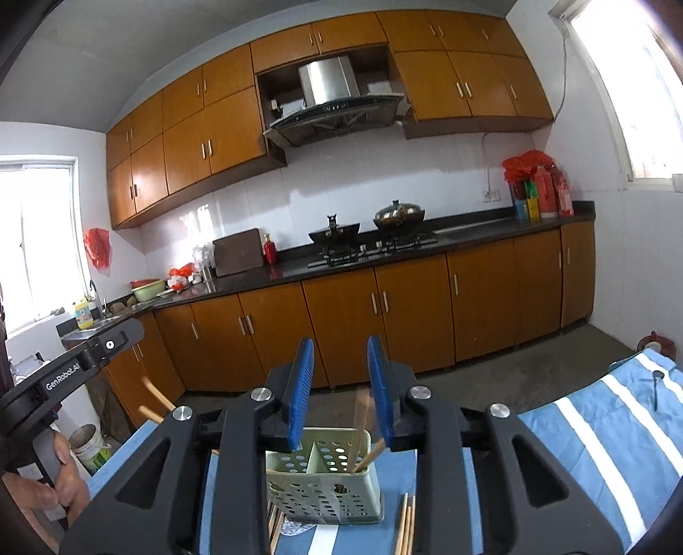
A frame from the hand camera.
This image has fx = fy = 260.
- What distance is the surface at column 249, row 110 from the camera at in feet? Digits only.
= 4.4
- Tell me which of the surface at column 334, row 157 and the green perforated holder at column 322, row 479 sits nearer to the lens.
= green perforated holder at column 322, row 479
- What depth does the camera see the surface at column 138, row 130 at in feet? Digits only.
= 4.6
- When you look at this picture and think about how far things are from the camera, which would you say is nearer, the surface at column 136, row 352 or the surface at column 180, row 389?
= surface at column 136, row 352
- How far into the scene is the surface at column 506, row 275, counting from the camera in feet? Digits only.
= 4.1
